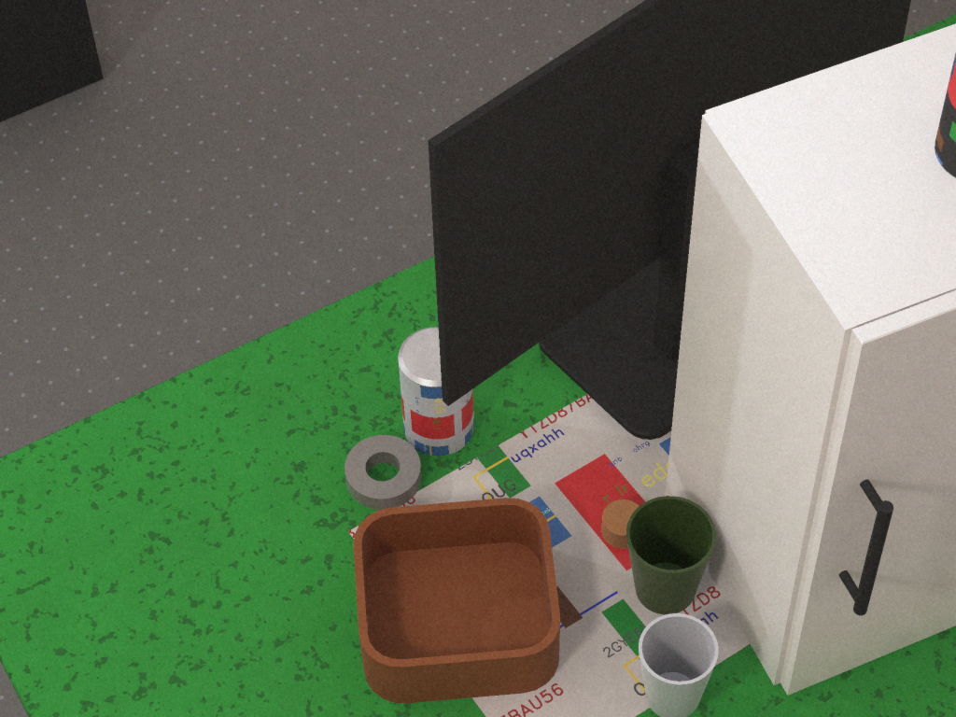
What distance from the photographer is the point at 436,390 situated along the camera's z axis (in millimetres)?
1954

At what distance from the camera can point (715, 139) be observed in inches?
62.32

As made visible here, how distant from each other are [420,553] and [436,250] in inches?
14.26

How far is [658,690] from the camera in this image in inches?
72.26

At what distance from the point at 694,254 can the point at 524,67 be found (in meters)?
1.49

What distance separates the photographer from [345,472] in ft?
6.61

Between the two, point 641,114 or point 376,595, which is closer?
point 641,114

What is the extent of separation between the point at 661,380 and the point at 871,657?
0.34m

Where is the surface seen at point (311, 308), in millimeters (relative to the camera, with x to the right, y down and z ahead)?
(-222, -66, 2915)

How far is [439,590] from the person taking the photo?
1.96 metres

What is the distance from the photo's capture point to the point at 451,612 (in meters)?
1.95

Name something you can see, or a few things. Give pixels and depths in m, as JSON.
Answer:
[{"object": "cylinder", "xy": [617, 522], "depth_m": 1.973}, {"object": "can", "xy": [426, 401], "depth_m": 1.971}]

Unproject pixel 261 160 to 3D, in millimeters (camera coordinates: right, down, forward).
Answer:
(-303, -278, 3067)

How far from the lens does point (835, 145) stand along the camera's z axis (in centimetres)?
157.3

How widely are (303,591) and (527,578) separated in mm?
201

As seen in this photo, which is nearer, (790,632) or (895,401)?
(895,401)

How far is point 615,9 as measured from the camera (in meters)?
3.22

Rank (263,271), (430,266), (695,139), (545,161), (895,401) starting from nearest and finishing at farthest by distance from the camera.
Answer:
1. (895,401)
2. (545,161)
3. (695,139)
4. (430,266)
5. (263,271)
